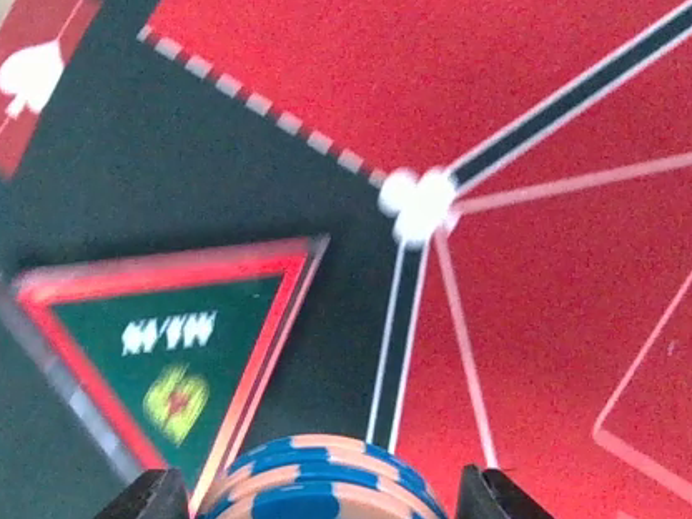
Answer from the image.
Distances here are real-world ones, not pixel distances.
- Compute the norm of the vector from the spot at pixel (265, 261) to the spot at pixel (62, 82). Round it. Don't use digits.
- Six centimetres
- Does the gap between the lens and the spot at pixel (408, 185) exceed 6 centimetres? Return a boolean.
- True
- Which is further into the scene, the spot at pixel (62, 82) or the spot at pixel (341, 439)?
- The spot at pixel (62, 82)
- The spot at pixel (396, 301): less than 29 centimetres from camera? Return a boolean.
- True
- distance from camera to the spot at pixel (265, 261)? Round it. Don't use digits.
- Fourteen centimetres
- distance from the spot at pixel (341, 439) to the spot at pixel (631, 345)? Round it. Don't use digits.
- Eight centimetres
